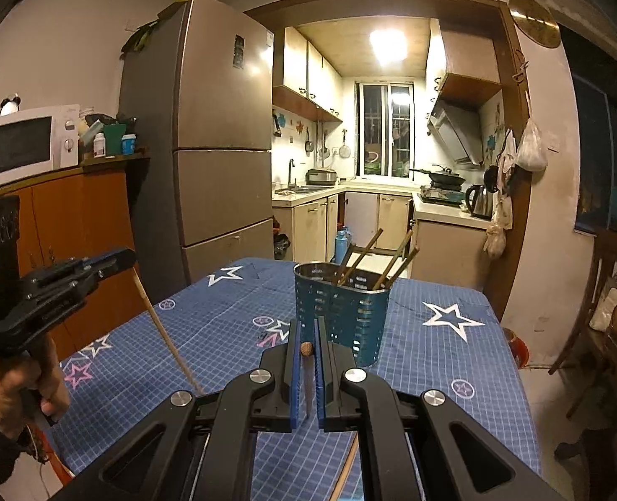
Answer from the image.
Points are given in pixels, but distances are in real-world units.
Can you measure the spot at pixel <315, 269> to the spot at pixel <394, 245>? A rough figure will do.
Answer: Approximately 270 centimetres
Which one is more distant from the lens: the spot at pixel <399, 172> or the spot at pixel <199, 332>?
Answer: The spot at pixel <399, 172>
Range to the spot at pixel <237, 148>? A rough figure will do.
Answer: Approximately 100 centimetres
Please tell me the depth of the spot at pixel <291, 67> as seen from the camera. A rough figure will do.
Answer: Approximately 168 centimetres
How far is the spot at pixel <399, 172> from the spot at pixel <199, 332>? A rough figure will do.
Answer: Approximately 335 centimetres
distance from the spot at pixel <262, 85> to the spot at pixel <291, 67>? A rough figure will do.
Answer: Approximately 93 centimetres
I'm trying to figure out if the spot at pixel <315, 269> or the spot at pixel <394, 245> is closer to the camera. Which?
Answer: The spot at pixel <315, 269>
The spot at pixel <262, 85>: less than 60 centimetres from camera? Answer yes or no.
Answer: No
